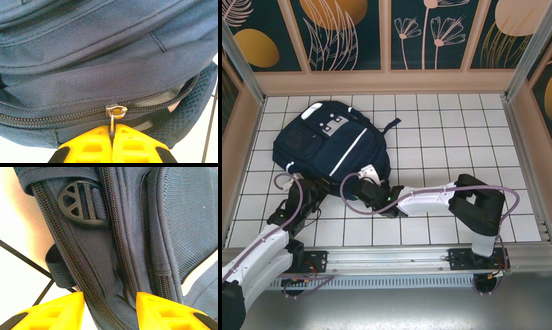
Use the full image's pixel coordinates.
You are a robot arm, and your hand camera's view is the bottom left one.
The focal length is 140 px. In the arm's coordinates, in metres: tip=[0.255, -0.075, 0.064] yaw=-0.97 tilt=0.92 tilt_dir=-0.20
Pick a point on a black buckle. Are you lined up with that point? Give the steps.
Black buckle: at (83, 205)
Spot straight below the gripper: (104, 296)
Error right in the picture ≈ -0.021 m
Error up in the picture ≈ 0.063 m
Picture right, in the arm's axes = (cos(yaw), sin(yaw)) = (cos(-0.97), sin(-0.97)) = (0.565, -0.825)
Picture up, in the arm's axes = (-sin(yaw), cos(yaw)) = (0.825, 0.565)
Move = error right * picture right + error up * picture up = -0.021 * (0.565, -0.825) + 0.063 * (0.825, 0.565) = (0.040, 0.053) m
Goal = tip + move = (0.255, -0.075) + (0.040, 0.053) = (0.295, -0.022) m
Length of the move = sqrt(0.040^2 + 0.053^2) = 0.066 m
Lined up (within 0.02 m)? 0.066 >= 0.02, so no
